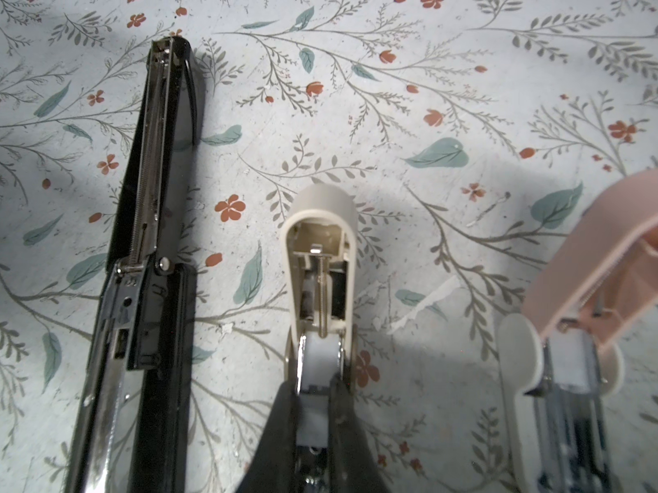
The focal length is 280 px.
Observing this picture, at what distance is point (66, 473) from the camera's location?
8.9 centimetres

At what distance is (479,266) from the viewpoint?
13.7 cm

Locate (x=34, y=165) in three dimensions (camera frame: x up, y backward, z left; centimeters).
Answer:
(5.2, -17.5, 20.0)

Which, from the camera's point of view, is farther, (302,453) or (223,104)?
(223,104)

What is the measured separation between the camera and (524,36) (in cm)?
18.4

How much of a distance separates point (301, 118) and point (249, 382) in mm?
143

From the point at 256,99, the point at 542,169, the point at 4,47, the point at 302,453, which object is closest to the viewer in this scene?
the point at 302,453

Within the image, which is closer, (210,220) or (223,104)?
(210,220)

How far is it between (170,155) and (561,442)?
19.6 centimetres

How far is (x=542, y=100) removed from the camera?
0.17 meters

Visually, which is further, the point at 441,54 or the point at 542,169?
the point at 441,54

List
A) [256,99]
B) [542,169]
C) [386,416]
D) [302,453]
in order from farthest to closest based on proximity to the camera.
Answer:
[256,99] → [542,169] → [386,416] → [302,453]

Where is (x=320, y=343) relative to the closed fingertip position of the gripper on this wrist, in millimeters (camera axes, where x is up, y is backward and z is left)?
(15, -9, -3)

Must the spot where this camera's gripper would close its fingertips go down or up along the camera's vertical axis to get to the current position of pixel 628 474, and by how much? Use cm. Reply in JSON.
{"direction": "down", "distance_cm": 2.9}

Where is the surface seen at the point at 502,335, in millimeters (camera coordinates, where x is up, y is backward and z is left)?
(-34, -121, -72)

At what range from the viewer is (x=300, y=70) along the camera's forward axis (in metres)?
0.19

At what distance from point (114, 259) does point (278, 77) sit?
0.15 metres

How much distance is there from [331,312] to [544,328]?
0.239 feet

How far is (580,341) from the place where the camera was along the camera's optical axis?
10.3cm

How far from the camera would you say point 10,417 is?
0.12m

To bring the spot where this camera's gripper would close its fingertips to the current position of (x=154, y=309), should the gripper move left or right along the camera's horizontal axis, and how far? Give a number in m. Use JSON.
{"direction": "left", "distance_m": 0.069}

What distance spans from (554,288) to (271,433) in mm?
97

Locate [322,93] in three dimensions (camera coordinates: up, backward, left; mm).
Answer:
(94, -179, 5)

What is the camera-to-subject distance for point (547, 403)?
0.344ft

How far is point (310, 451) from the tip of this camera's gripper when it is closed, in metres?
0.02

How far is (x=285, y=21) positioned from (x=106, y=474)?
0.26 meters

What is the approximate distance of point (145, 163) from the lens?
5.35 inches
